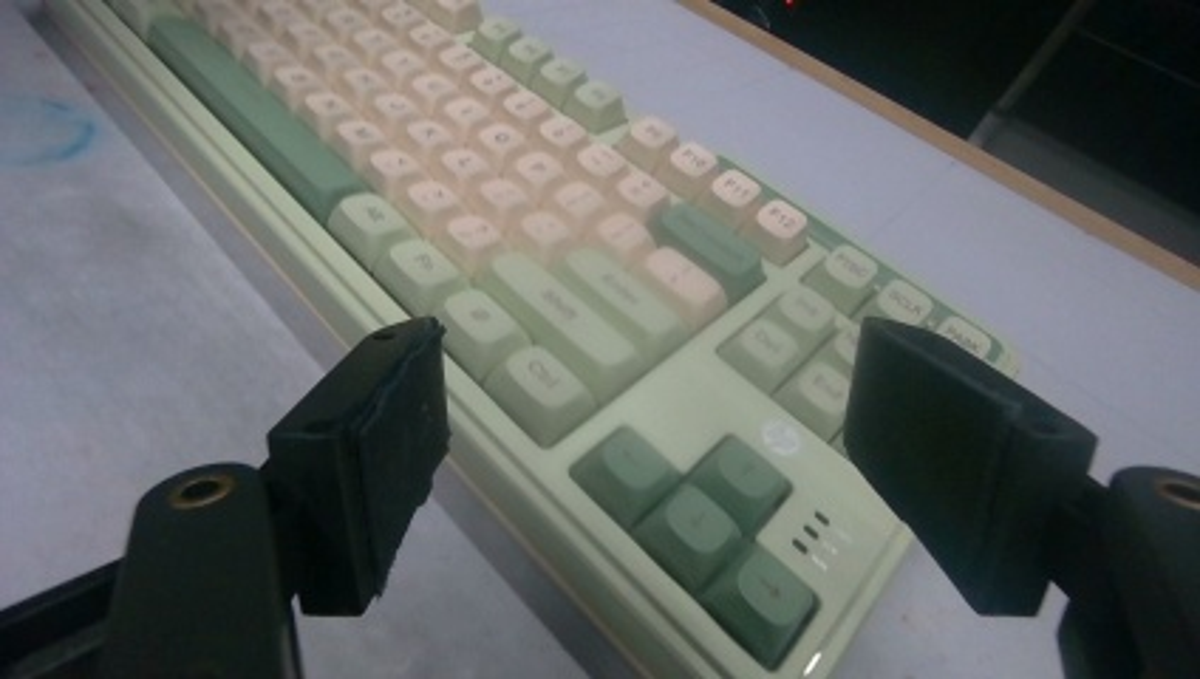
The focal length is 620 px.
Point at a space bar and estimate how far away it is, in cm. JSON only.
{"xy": [290, 148], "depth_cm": 18.2}
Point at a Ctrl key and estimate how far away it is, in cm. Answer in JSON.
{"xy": [539, 391], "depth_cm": 14.3}
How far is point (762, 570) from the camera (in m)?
0.125
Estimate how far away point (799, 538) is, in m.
0.138
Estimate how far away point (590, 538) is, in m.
0.130
